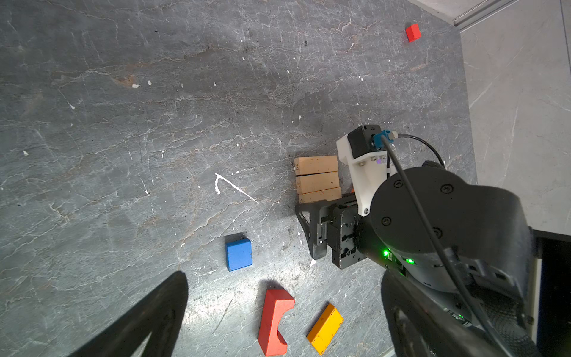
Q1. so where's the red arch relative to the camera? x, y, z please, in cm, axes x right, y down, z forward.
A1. [-1.5, 17.9, 25.1]

